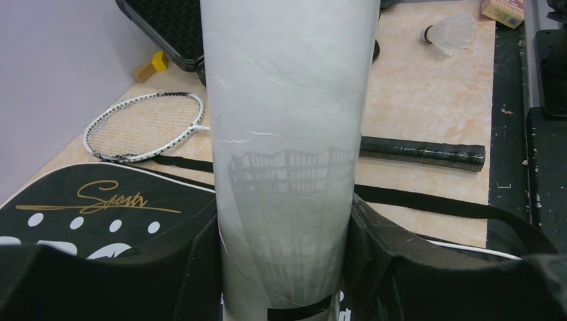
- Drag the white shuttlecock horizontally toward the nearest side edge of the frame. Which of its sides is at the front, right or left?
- Right.
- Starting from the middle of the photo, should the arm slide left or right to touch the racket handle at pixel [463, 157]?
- Right.
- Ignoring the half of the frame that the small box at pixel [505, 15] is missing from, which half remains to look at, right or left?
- Right.
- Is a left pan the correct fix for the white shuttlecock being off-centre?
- No.
